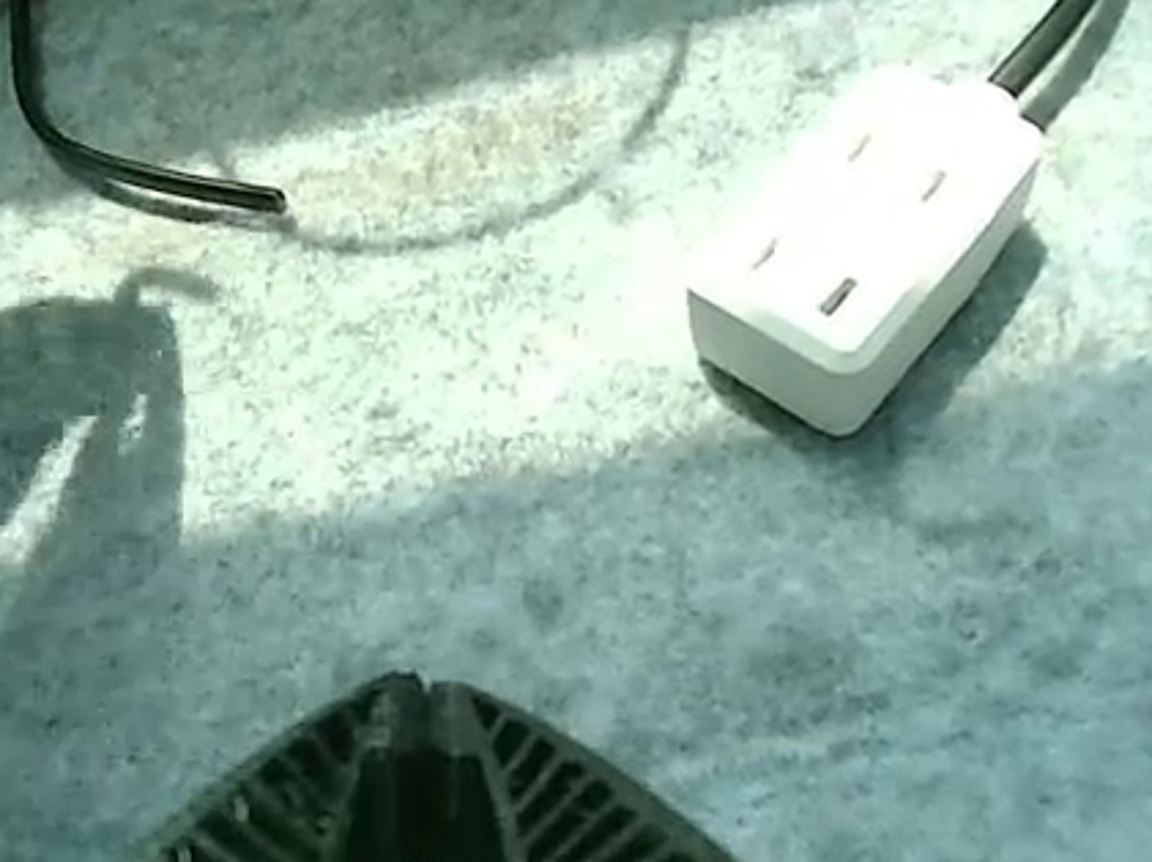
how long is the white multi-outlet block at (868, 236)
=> 6 cm
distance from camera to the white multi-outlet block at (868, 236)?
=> 17 cm
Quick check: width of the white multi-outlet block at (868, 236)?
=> 3 cm
